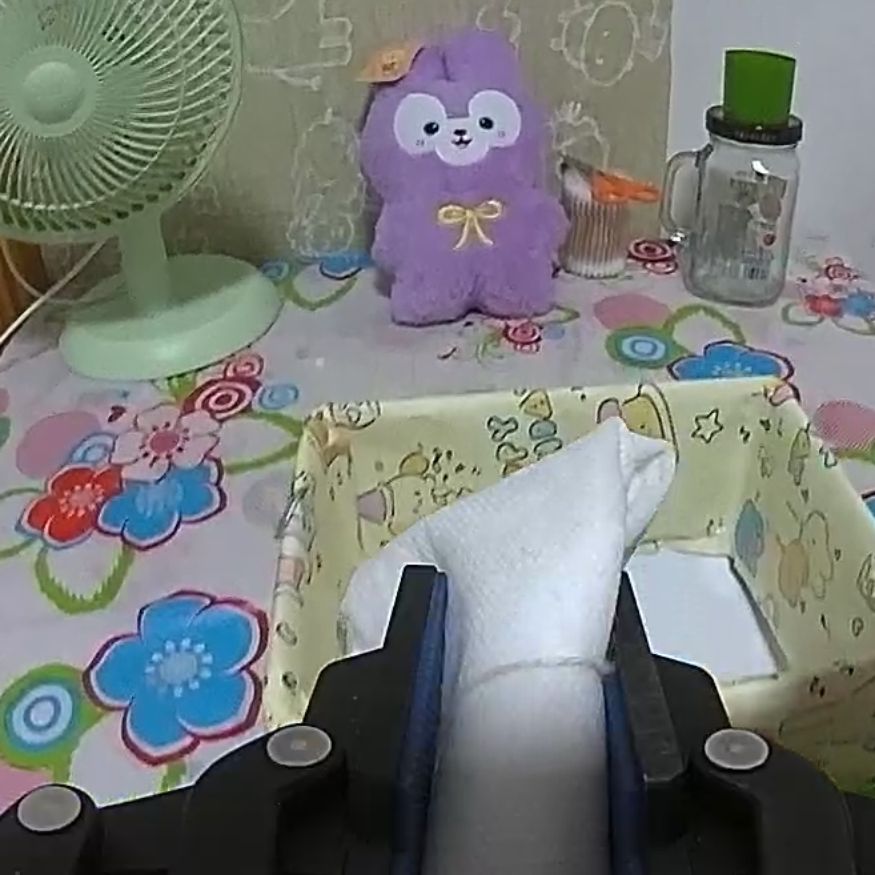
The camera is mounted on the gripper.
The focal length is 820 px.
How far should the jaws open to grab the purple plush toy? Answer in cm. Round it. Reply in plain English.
A grasp on the purple plush toy requires a jaw opening of about 12 cm.
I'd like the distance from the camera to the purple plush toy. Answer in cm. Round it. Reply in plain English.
The z-distance from the camera to the purple plush toy is 56 cm.
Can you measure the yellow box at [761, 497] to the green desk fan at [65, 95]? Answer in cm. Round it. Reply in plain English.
In the real scene, the yellow box at [761, 497] and the green desk fan at [65, 95] are separated by 40 cm, point to point.
